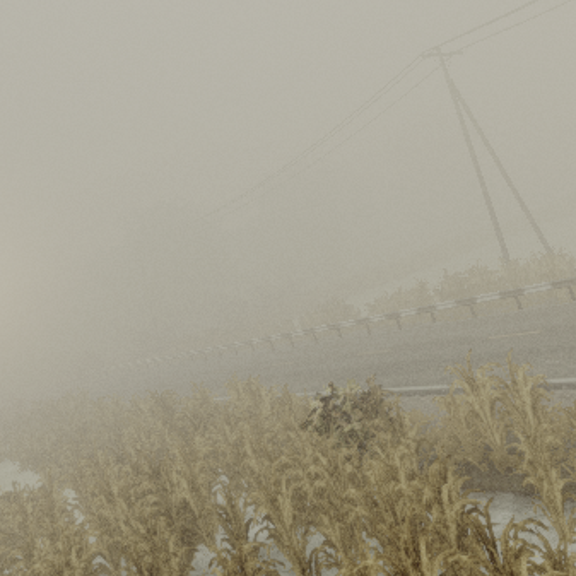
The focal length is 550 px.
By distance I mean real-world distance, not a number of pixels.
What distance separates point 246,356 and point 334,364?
12210 millimetres

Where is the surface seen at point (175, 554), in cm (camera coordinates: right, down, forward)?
(-164, 386, 813)

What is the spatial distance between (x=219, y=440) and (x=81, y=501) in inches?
157

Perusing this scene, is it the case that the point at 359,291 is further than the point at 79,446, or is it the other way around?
the point at 359,291

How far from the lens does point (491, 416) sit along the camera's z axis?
9790mm

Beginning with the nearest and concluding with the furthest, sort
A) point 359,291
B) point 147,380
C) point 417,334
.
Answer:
point 417,334 < point 147,380 < point 359,291

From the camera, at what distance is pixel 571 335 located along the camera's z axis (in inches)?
573

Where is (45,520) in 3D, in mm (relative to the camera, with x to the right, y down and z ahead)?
(-5236, 5007, 12103)

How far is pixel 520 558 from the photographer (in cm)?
537

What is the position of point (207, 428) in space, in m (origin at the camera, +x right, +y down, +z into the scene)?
(-2.29, 3.99, 15.83)

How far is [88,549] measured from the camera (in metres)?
9.41

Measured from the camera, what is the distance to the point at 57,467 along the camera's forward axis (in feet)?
64.4

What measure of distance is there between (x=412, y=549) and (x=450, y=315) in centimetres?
2017

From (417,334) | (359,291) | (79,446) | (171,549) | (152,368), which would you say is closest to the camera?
(171,549)

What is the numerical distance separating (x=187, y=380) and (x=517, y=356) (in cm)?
2059

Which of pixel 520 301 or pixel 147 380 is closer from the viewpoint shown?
pixel 520 301

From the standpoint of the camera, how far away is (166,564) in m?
8.62

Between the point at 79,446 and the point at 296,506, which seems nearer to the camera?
the point at 296,506

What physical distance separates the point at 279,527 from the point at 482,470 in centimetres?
380
